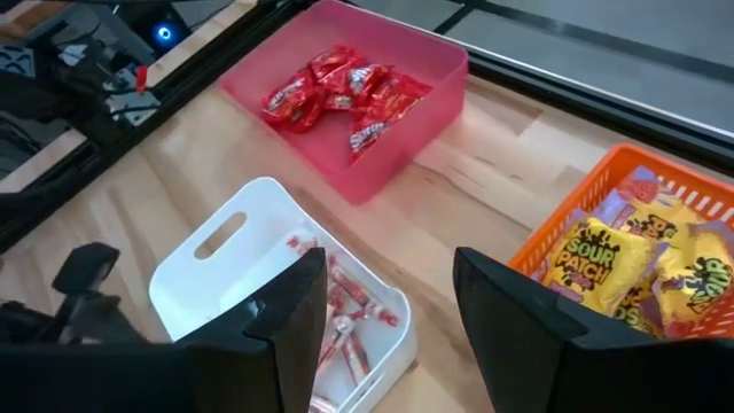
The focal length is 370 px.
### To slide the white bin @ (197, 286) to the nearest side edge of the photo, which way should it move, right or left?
Left

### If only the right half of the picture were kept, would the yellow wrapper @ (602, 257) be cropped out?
No

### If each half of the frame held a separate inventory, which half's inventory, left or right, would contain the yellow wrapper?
Right

